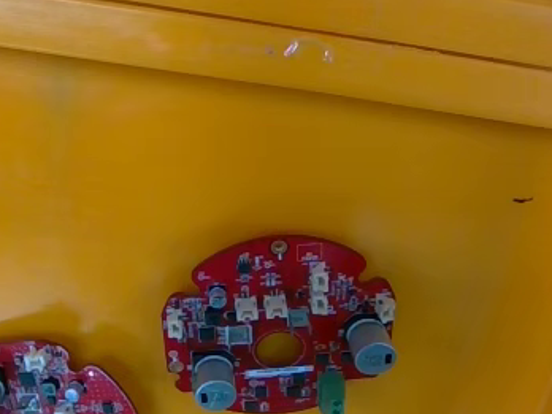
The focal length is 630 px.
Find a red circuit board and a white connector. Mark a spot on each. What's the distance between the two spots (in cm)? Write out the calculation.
Red circuit board: at (313, 292), depth ≈ 23.8 cm
White connector: at (273, 306), depth ≈ 24.1 cm
Difference in the image plane ≈ 1.6 cm
Depth difference = 24.1 - 23.8 = 0.3 cm
Distance = sqrt(difference in the image plane^2 + depth difference^2) = sqrt(1.6^2 + 0.3^2) = 1.6 cm
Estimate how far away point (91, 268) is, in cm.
24.9
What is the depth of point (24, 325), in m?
0.26
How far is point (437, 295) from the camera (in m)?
0.26
